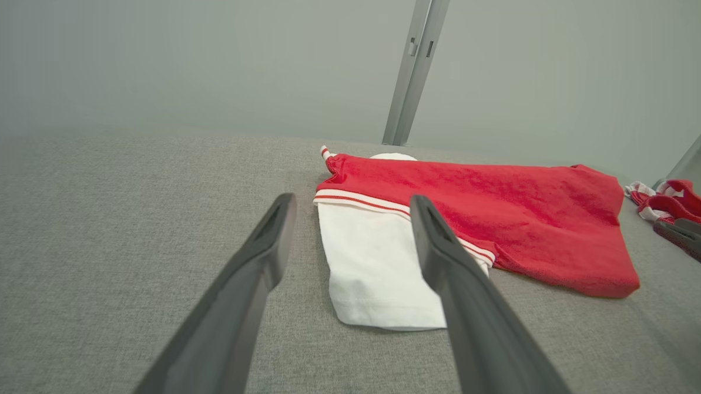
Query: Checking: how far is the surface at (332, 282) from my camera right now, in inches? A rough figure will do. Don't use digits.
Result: eight inches
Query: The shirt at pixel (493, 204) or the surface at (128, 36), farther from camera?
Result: the surface at (128, 36)
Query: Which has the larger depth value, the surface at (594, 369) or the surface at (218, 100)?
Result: the surface at (218, 100)
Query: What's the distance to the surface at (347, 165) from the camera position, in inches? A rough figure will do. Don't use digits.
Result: twelve inches
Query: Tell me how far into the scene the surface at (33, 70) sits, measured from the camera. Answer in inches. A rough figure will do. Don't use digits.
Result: twenty-two inches
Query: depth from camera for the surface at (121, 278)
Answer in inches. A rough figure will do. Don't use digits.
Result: seven inches
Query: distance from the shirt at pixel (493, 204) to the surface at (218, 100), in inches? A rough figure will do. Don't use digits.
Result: twenty-four inches
